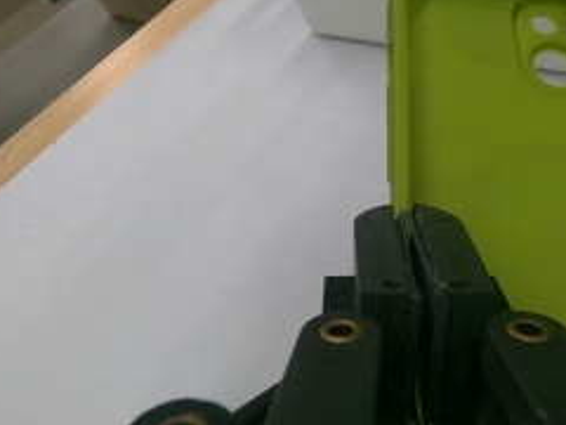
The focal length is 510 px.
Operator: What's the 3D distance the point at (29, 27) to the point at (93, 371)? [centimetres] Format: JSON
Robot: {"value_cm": 135.9}
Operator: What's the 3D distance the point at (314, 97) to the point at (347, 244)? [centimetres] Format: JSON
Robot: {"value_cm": 12.7}
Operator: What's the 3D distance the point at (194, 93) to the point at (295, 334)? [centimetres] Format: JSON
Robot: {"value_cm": 23.0}
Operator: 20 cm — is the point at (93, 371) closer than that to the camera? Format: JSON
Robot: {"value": false}
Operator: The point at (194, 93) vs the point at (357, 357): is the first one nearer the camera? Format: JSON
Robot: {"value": false}
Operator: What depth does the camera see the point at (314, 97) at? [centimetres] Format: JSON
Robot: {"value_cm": 34.9}
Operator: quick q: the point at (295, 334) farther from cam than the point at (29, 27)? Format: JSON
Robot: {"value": false}
